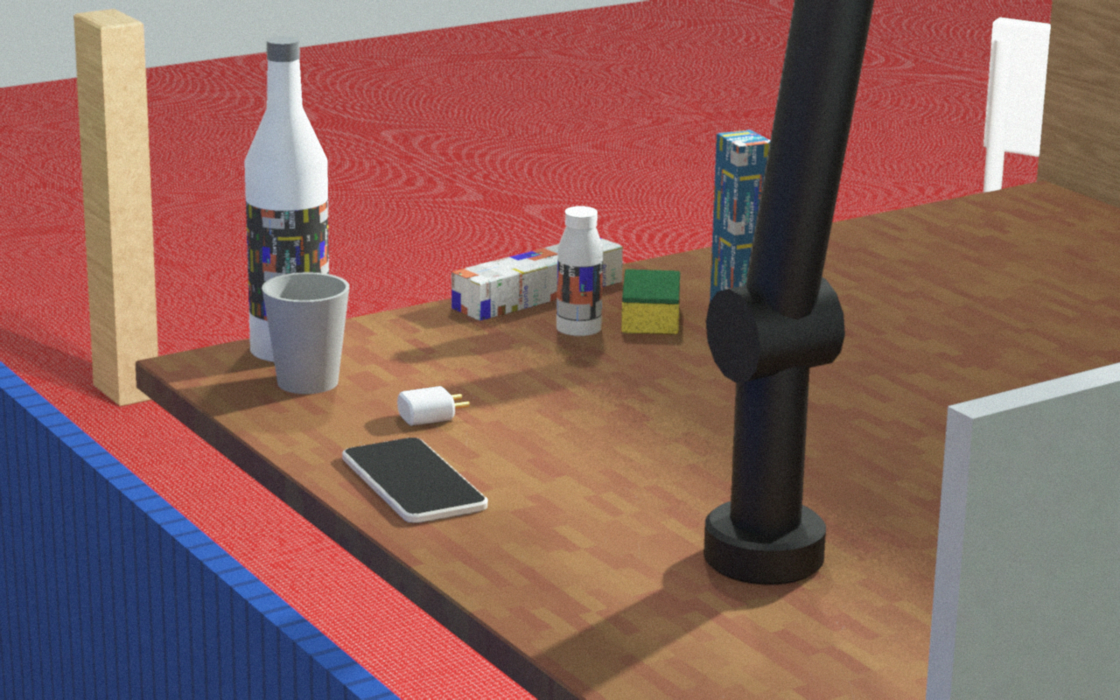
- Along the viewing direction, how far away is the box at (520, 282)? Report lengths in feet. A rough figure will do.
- ~8 feet
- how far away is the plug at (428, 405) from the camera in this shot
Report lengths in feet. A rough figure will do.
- ~7 feet
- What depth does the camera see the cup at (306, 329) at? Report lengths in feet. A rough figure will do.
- ~7 feet
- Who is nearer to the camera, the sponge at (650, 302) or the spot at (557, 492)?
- the spot at (557, 492)
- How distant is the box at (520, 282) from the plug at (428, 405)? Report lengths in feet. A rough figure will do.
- ~1 foot
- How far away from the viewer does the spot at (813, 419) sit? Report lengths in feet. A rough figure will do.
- ~7 feet
